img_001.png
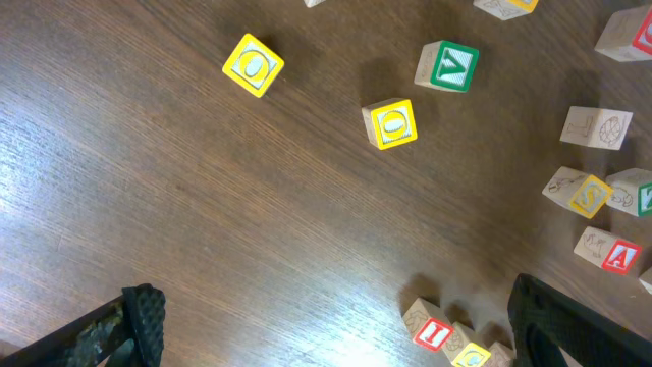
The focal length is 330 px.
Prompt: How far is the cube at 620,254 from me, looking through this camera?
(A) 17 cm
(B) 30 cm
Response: (B) 30 cm

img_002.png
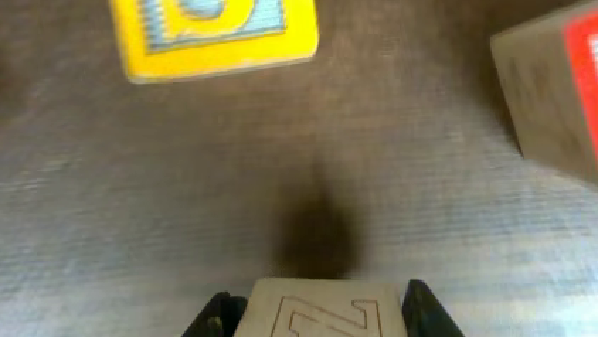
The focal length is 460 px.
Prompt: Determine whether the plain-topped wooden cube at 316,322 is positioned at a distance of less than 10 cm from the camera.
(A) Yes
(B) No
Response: (A) Yes

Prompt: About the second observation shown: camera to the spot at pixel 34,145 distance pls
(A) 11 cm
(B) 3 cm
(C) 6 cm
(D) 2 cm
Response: (A) 11 cm

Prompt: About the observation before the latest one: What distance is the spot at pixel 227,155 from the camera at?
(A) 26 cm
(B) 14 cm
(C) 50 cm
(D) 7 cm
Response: (A) 26 cm

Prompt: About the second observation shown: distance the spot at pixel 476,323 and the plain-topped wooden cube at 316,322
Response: 5 cm

